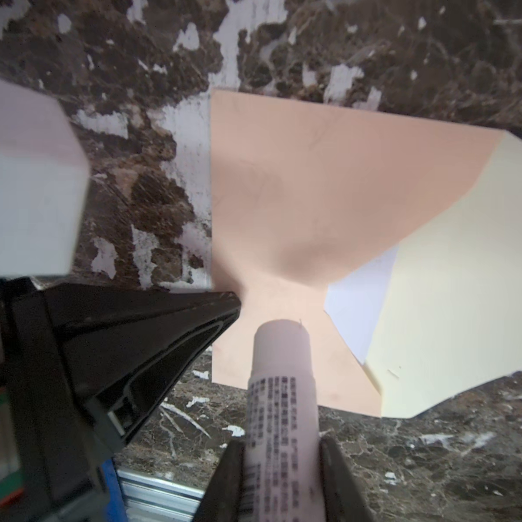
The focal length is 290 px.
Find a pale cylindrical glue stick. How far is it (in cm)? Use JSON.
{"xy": [282, 495], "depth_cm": 7.6}
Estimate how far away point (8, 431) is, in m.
0.080
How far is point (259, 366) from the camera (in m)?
0.104
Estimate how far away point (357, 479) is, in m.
0.224
